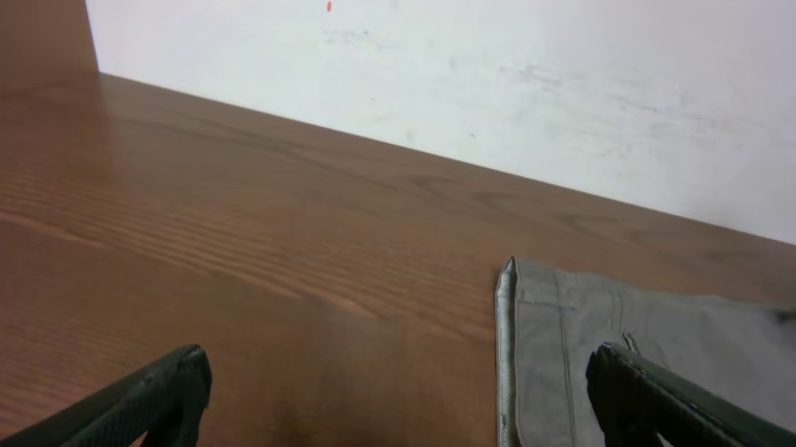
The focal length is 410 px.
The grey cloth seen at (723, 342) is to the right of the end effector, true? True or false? true
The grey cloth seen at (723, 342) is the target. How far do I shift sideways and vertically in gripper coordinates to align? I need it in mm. 296 millimetres right, 186 millimetres down
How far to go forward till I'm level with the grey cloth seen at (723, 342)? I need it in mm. ~211 millimetres
